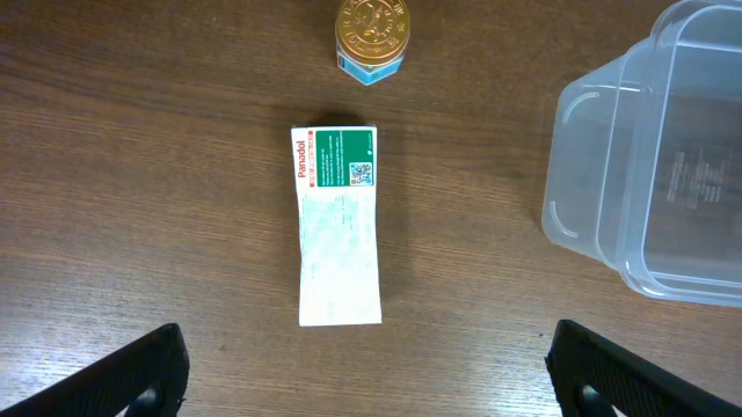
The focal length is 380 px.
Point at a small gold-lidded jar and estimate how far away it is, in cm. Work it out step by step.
Location: (372, 27)
Endpoints: (336, 42), (407, 42)
Size in pixels = 407 - 336 = 71 px
Real size: about 3.8 cm
Distance = focal length * real size / size in pixels = 380 * 3.8 / 71 = 20.3 cm
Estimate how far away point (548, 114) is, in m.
0.259
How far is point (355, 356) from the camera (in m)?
0.262
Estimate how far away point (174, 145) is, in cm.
24.5
